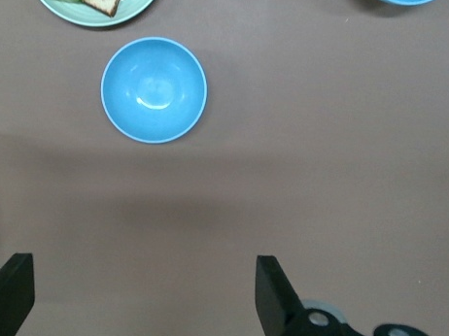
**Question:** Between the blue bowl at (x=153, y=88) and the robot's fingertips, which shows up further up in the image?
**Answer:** the blue bowl at (x=153, y=88)

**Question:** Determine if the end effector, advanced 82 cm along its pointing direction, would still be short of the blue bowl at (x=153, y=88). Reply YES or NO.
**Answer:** NO

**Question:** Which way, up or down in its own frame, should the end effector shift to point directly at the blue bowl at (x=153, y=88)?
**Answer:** up

